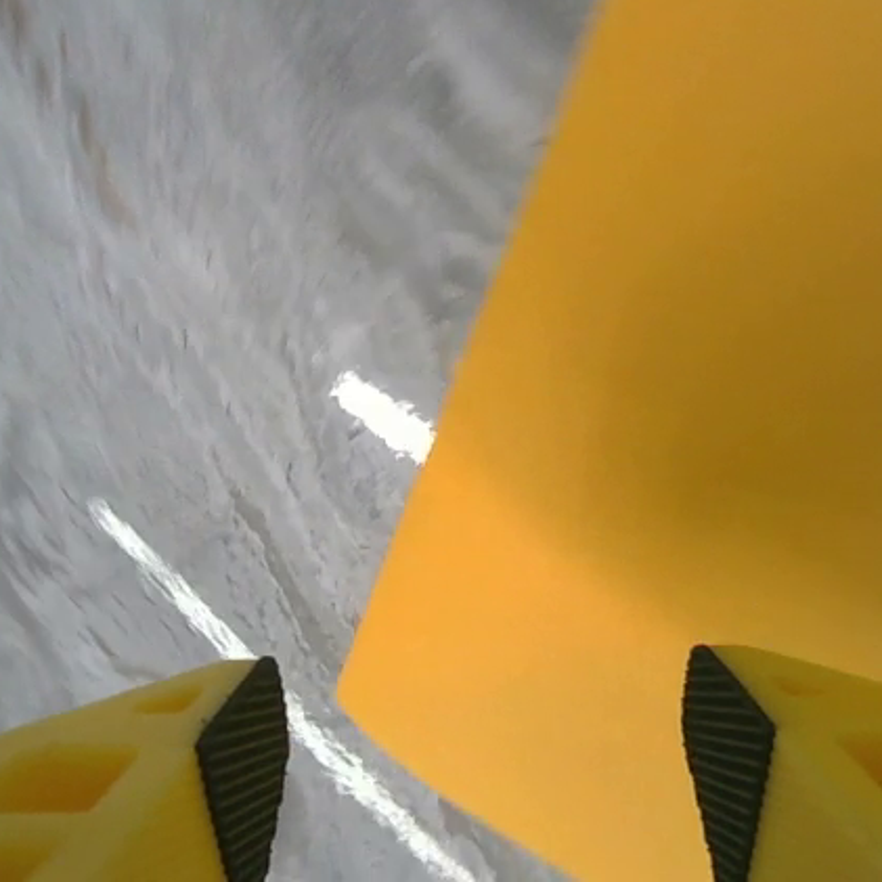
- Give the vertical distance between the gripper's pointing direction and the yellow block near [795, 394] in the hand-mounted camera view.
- 1.8 centimetres up
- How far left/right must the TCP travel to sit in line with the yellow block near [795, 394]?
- 4.7 centimetres to the right
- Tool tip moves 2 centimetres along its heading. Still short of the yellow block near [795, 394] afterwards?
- yes
